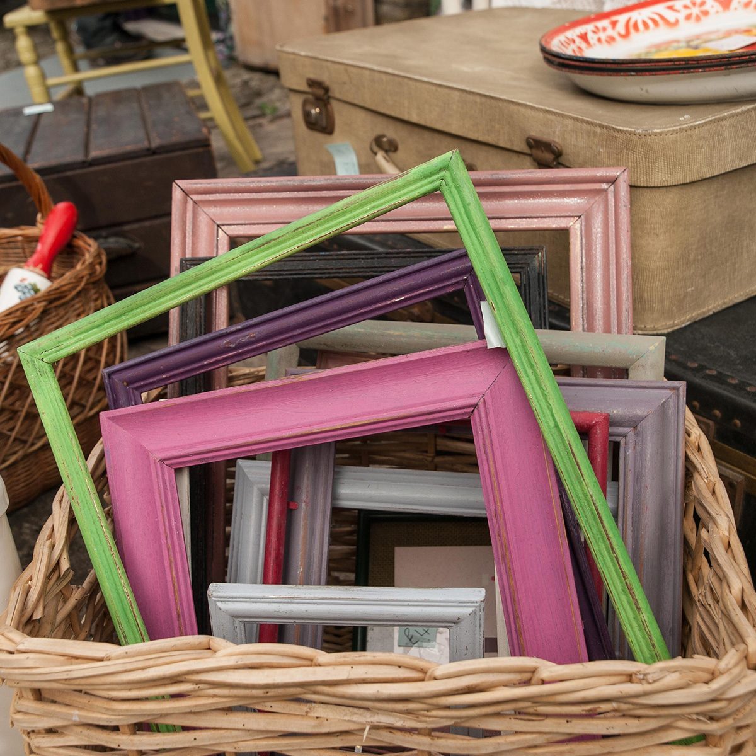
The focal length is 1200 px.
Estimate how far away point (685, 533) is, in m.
0.92
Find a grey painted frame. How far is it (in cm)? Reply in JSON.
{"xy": [638, 489], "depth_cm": 91.2}
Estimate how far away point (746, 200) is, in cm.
112.9
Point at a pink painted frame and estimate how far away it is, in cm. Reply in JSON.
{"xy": [334, 420], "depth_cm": 84.2}
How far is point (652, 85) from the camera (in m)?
1.07
